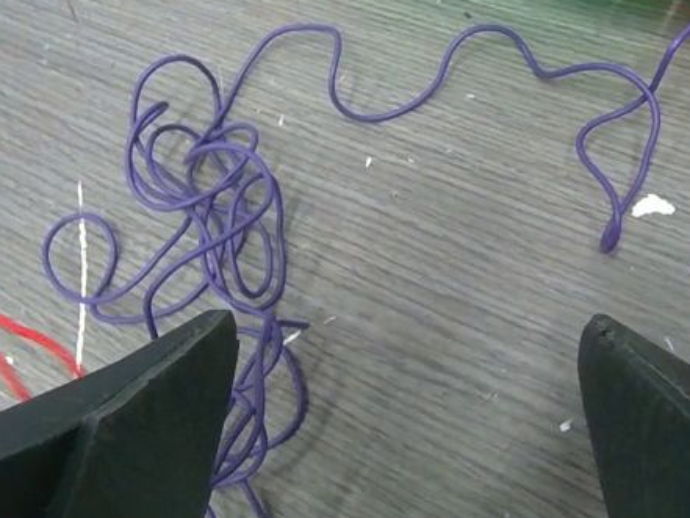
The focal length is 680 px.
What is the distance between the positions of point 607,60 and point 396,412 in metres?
0.12

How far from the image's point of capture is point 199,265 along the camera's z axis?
0.701 feet

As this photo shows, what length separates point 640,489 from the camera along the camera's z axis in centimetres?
10.5

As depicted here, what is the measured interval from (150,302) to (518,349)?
0.354 feet

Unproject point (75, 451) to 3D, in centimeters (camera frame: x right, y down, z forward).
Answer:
(-3.2, 2.3, 8.5)

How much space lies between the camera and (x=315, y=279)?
0.20 meters

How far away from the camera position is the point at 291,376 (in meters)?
0.19

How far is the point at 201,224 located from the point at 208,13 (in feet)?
0.28

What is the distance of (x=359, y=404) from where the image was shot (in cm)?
18.3

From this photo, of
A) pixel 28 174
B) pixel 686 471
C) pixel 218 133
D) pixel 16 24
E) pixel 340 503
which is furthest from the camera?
pixel 16 24

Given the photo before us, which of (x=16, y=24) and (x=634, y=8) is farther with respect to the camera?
(x=16, y=24)

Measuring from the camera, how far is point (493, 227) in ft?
0.61

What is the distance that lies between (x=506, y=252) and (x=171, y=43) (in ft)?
0.48

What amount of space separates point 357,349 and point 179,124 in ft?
0.34

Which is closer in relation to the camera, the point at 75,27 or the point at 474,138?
the point at 474,138

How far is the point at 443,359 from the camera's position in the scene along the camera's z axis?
180mm

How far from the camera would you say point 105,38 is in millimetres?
259

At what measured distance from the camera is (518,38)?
19.9 cm

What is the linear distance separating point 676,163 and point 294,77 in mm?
123

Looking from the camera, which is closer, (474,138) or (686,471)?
(686,471)

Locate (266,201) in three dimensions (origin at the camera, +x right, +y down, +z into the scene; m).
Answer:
(-0.023, -0.018, 0.209)

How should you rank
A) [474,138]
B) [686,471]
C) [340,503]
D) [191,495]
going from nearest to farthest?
[686,471] < [191,495] < [340,503] < [474,138]

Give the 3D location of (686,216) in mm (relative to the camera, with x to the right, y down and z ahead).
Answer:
(91, -11, 171)
